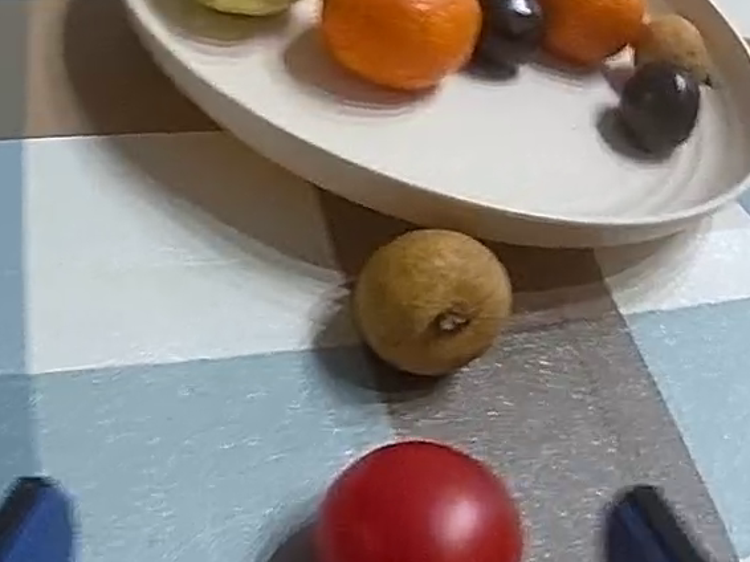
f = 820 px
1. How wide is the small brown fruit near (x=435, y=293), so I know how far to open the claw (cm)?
Around 3 cm
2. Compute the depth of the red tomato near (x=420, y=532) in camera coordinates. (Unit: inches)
Around 4 in
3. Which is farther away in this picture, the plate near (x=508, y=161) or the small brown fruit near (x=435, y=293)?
The plate
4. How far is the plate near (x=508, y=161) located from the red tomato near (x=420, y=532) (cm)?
Around 12 cm
